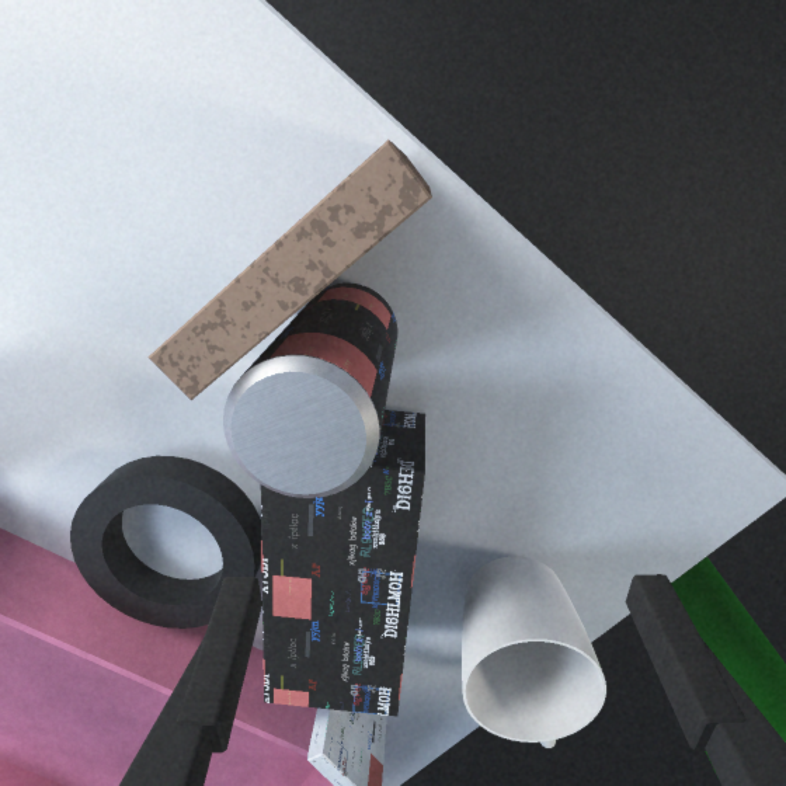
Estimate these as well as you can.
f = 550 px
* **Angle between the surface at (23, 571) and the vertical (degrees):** 0
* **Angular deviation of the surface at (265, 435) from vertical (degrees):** 90
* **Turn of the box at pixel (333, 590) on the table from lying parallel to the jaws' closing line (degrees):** 85
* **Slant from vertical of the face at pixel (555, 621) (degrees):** 3
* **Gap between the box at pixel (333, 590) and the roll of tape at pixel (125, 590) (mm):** 17
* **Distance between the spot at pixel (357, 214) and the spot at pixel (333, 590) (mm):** 205
